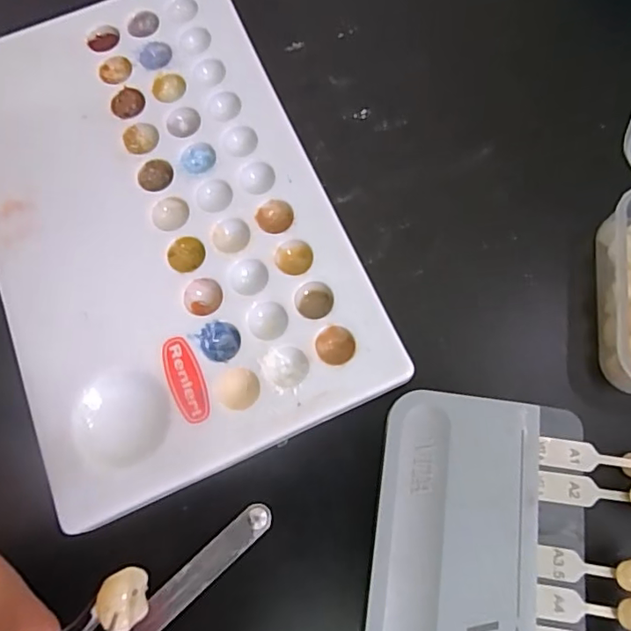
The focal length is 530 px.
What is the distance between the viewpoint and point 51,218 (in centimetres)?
15.4

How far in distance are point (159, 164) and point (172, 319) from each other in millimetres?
49

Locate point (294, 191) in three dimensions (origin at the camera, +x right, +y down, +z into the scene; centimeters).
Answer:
(-0.6, -3.6, 15.0)

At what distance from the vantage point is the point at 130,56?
167 millimetres

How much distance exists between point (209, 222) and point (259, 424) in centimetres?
5.8

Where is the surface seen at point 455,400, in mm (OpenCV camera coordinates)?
(36, 22, 135)

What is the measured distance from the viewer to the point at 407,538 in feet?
0.416

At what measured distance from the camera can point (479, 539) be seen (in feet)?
0.406

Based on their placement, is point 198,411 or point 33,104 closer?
point 198,411

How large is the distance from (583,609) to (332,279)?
0.098 meters

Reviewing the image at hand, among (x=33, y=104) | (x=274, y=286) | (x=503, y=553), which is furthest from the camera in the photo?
(x=33, y=104)

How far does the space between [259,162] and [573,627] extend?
0.466 feet

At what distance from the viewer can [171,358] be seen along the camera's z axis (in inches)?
5.51

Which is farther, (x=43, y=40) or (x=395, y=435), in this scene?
(x=43, y=40)

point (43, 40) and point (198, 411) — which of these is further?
point (43, 40)

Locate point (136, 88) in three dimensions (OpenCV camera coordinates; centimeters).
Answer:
(-5.5, -7.1, 16.4)

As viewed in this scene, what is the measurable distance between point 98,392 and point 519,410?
0.108 meters

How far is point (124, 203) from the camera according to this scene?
0.154m

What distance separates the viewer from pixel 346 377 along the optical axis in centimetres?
13.4

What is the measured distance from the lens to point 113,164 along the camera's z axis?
6.23 inches

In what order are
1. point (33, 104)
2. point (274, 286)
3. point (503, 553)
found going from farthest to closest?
point (33, 104) → point (274, 286) → point (503, 553)

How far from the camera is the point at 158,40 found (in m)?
0.169

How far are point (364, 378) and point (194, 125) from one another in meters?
0.092
